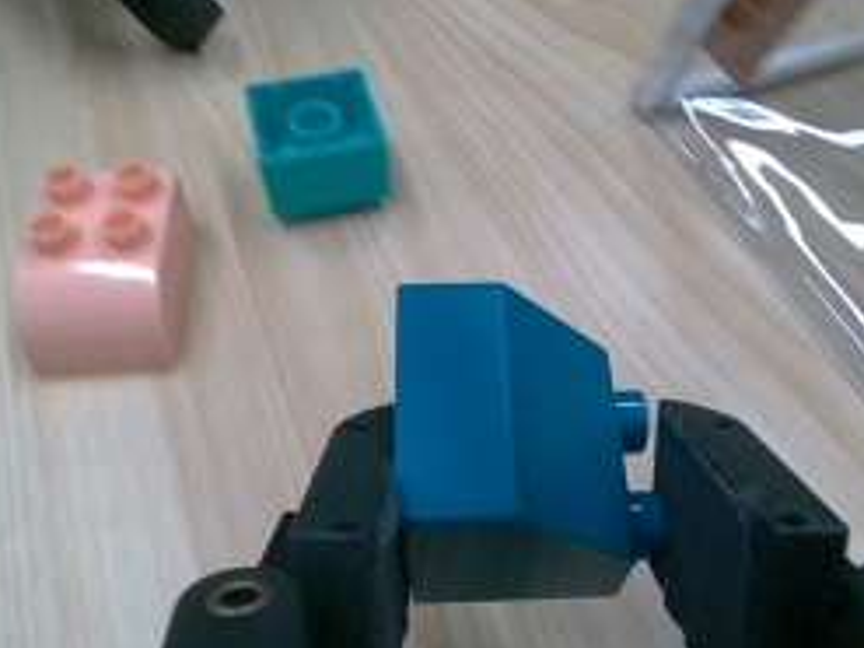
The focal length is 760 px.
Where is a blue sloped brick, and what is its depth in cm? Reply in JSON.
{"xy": [501, 432], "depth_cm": 8.5}
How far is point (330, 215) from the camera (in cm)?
20.4
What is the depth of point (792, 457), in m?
0.17
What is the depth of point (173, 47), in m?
0.24
